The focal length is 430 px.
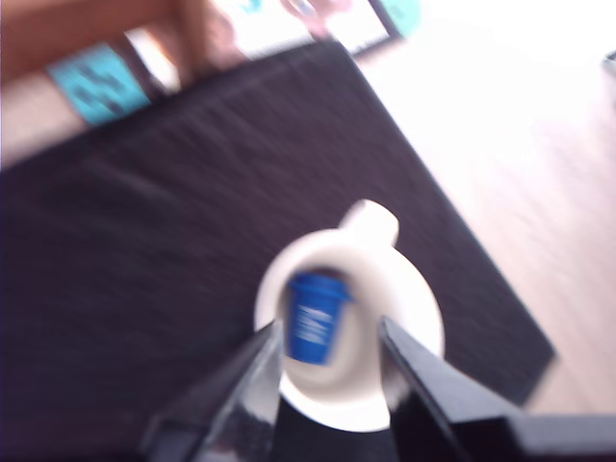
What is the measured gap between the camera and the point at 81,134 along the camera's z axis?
10.20 inches

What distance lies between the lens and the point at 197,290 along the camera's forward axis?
26.3 cm

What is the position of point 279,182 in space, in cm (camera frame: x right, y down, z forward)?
(-2.2, -3.2, 29.6)

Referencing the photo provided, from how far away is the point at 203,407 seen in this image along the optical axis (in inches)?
3.26

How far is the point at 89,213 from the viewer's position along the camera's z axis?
251 millimetres

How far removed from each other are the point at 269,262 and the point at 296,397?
10.6cm

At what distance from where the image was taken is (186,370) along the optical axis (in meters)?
0.251

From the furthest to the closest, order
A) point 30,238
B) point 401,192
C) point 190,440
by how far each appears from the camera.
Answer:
point 401,192 > point 30,238 > point 190,440

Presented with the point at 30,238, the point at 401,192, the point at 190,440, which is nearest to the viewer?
the point at 190,440

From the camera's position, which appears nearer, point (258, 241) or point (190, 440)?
point (190, 440)

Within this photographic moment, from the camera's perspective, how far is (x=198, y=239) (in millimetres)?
270

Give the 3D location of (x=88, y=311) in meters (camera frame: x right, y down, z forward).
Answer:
(-0.123, 0.045, 0.241)

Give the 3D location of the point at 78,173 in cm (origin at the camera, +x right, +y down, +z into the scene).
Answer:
(-13.5, -3.2, 25.4)

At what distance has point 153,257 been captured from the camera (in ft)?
0.847

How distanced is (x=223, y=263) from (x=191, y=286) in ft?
0.078

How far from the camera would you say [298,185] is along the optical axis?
300 mm

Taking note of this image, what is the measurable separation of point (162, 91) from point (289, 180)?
9.9 centimetres

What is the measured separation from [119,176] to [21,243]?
0.063m

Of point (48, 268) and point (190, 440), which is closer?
point (190, 440)

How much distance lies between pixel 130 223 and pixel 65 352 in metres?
0.077

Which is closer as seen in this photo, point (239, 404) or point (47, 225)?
point (239, 404)

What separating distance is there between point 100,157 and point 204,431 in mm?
230

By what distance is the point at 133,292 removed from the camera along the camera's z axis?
0.822 ft
